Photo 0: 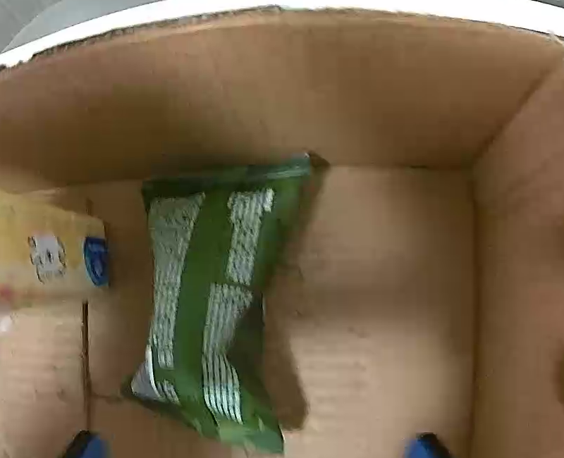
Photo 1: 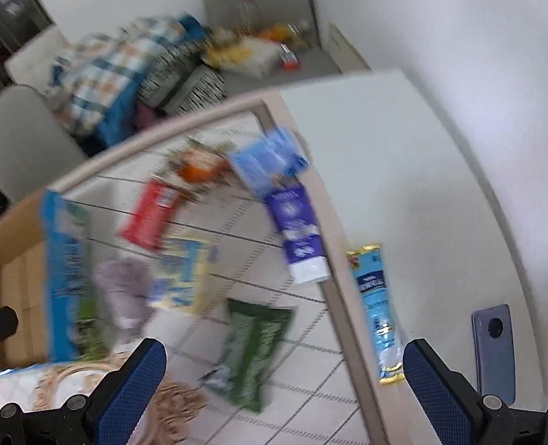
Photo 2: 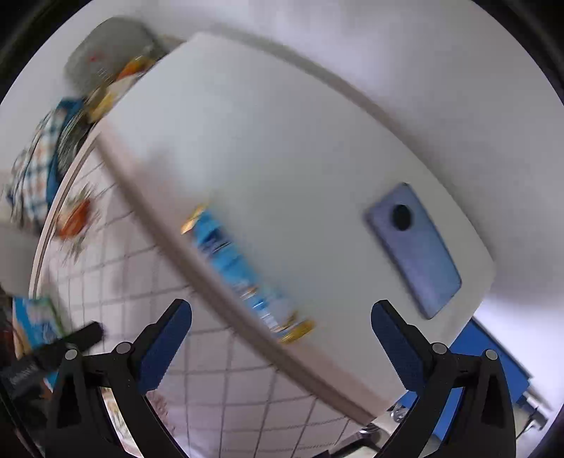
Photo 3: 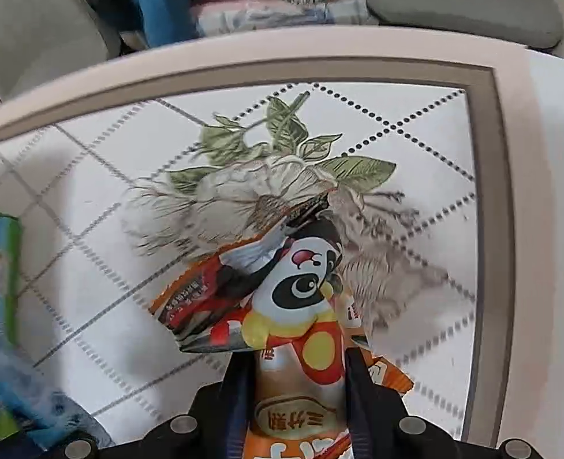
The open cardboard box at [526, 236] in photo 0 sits 143 millimetres from the camera.
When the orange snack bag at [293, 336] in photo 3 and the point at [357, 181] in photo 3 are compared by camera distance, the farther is the point at [357, 181] in photo 3.
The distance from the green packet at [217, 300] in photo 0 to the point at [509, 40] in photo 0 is 131 millimetres.
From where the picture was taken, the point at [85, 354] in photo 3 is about 199 millimetres away.
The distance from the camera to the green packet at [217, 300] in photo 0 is 154 millimetres.
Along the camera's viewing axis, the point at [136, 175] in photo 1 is 433 millimetres out.
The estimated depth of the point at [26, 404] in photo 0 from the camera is 200 millimetres.
